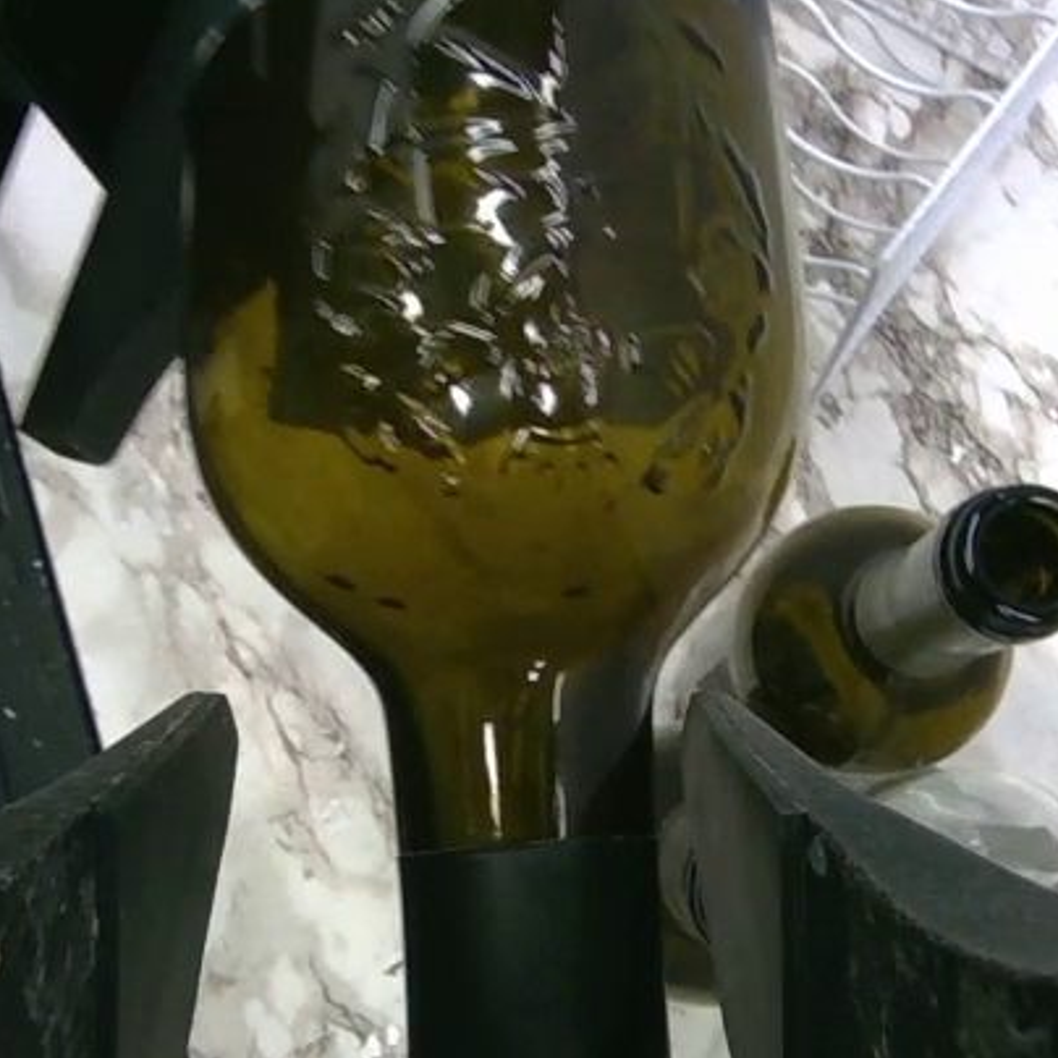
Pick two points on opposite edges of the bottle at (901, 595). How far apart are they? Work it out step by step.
Actual size ≈ 6.3 cm
Opposite edges: (815, 519), (1004, 685)
Size in the image = sqrt((1004 - 815)^2 + (685 - 519)^2) = 252 px
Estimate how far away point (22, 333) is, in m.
0.539
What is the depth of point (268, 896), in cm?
48.2
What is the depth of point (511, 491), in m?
0.111
